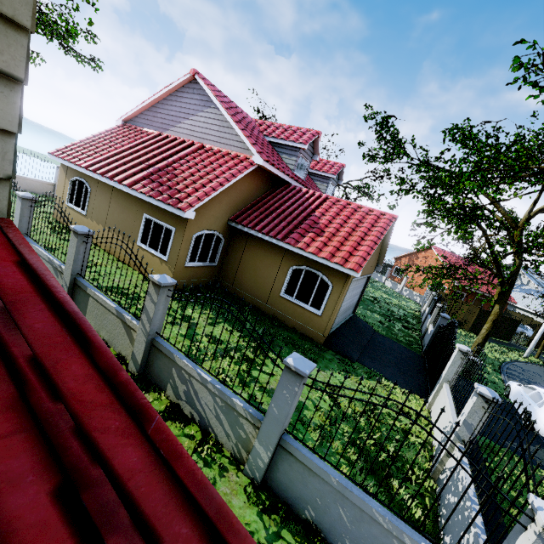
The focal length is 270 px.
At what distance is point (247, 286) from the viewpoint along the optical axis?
12.8 meters

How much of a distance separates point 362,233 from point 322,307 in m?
3.53

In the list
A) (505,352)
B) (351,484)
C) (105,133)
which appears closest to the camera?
(351,484)

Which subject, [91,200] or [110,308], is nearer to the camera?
[110,308]

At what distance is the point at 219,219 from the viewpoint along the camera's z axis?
39.5 feet

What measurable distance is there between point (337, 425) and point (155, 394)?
4432 millimetres

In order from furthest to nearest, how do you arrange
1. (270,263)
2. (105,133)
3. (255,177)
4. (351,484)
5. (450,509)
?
(105,133) → (255,177) → (270,263) → (450,509) → (351,484)

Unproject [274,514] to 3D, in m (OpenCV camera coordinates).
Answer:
(0.05, 3.86, 4.33)

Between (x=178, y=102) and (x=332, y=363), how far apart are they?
1510 centimetres

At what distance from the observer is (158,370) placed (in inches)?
233

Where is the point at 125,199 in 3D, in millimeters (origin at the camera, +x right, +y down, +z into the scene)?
(-6599, -3271, 12242)

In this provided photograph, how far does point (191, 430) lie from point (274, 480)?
5.83 feet

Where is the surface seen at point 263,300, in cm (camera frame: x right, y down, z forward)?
(-41, 130, 1238)

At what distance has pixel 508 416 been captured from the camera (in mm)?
11125

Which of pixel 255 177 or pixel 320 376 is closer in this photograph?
pixel 320 376

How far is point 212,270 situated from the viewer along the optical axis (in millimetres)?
13008

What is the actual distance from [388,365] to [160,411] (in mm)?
9497

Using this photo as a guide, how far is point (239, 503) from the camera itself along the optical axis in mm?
4297

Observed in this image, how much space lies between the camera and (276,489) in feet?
15.1

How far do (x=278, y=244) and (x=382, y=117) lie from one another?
1156cm

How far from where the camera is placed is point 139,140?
14.5 m

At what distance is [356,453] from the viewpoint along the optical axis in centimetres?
618

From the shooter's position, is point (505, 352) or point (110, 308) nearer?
point (110, 308)
